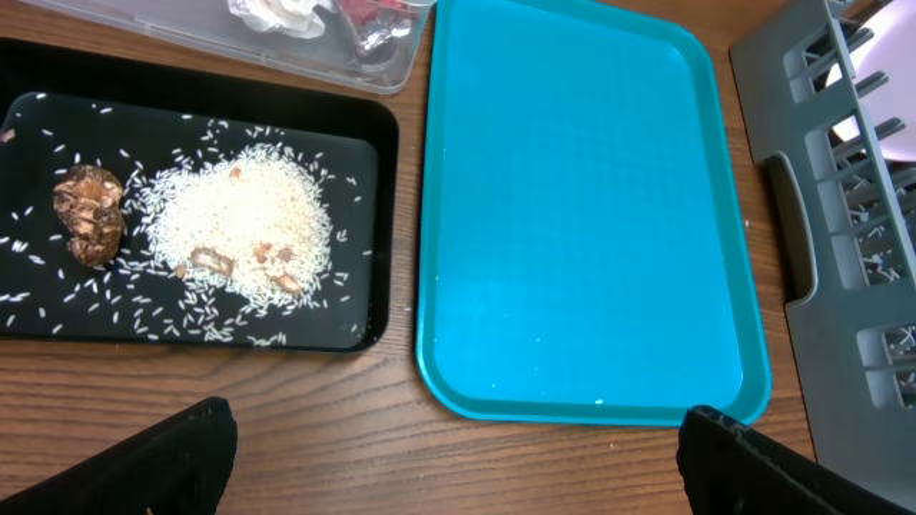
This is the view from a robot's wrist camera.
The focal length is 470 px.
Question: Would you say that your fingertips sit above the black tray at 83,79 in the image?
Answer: No.

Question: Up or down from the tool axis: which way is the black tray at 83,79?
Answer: Up.

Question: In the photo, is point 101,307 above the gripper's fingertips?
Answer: Yes.

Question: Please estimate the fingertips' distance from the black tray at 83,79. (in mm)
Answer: 366 mm.

